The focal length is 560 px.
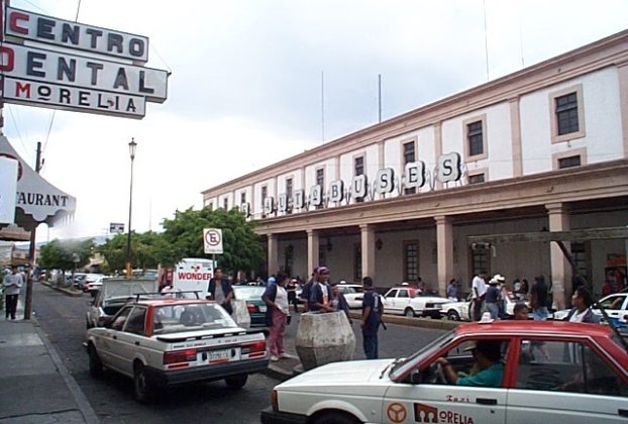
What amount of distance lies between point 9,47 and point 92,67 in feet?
3.69

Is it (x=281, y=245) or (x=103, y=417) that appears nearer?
(x=103, y=417)

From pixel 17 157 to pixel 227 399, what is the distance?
15.6 feet

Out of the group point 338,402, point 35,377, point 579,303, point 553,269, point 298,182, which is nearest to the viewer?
point 338,402

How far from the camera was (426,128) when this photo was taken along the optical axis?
30781 millimetres

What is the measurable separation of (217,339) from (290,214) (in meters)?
32.0

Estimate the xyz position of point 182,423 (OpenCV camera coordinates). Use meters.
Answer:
(-1.61, 2.59, 6.81)

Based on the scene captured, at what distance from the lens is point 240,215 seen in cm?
3888

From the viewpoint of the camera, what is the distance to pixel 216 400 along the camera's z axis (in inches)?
314

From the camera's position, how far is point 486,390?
437 cm

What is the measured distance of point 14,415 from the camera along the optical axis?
7.20 metres

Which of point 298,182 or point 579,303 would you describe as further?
point 298,182

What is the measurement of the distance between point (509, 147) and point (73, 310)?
846 inches

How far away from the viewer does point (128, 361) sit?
8.14 meters

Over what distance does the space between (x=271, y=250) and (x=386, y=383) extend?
3621 centimetres

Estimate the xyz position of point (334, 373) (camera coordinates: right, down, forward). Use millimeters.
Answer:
(203, 1581, 5457)

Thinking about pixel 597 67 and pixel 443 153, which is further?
pixel 443 153

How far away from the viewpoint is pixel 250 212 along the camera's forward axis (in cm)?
4891

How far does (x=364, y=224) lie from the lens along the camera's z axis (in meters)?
31.1

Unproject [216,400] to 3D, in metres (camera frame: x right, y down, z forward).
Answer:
(-1.40, 2.70, 7.97)

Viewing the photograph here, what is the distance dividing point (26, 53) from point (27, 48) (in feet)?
0.25

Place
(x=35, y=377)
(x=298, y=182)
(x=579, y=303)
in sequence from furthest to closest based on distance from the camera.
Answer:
(x=298, y=182)
(x=35, y=377)
(x=579, y=303)

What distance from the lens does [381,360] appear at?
19.4 feet
